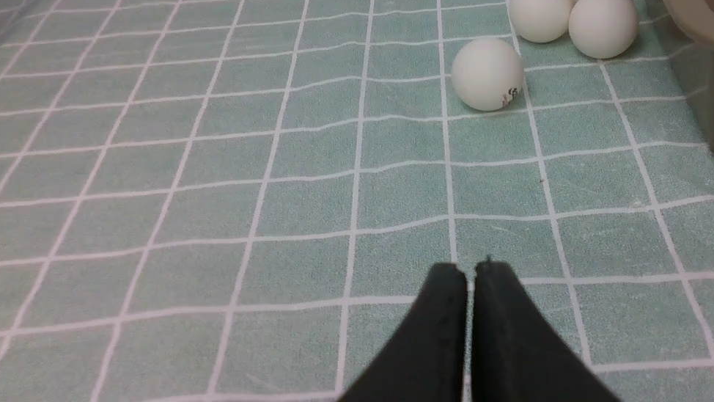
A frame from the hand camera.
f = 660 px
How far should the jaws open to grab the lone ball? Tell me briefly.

About 3.9 centimeters, judging by the image.

